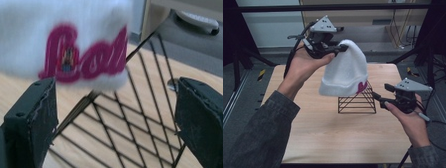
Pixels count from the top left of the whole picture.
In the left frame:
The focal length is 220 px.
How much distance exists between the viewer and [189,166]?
34.8 cm

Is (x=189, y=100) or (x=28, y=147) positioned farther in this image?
(x=189, y=100)

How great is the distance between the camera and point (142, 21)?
1615 millimetres

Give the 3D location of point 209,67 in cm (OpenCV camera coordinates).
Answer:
(67.7, -11.7, 152.7)

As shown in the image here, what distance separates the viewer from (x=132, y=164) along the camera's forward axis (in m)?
0.343

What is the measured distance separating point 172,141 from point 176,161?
0.122ft

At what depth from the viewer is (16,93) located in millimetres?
439

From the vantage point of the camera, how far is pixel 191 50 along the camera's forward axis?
5.498ft

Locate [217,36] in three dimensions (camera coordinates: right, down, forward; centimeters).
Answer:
(88.3, -39.8, 183.7)

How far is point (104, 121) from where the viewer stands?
400 mm

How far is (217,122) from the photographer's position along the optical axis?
0.230 ft

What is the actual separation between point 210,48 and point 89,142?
160.1cm

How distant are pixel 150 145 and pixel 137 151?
26mm

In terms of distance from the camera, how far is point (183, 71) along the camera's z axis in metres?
0.523

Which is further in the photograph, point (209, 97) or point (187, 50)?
point (187, 50)

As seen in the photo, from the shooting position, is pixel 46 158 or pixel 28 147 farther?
pixel 46 158

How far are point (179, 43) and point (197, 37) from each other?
0.669 ft
